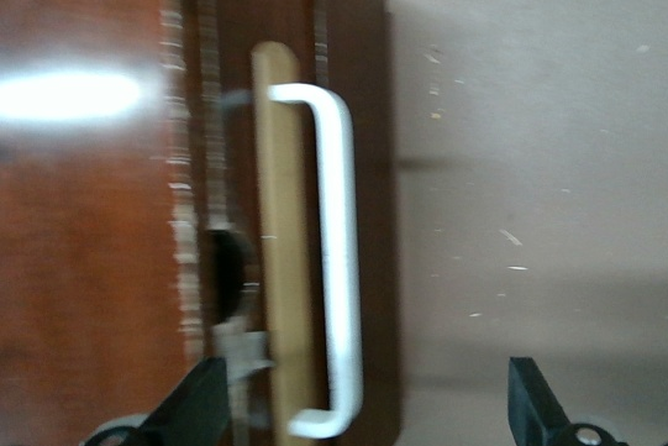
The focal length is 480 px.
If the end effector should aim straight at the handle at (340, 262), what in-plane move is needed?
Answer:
Jog 1.6 centimeters to the left and 2.8 centimeters up.
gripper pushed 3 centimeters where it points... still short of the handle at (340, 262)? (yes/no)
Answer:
Yes
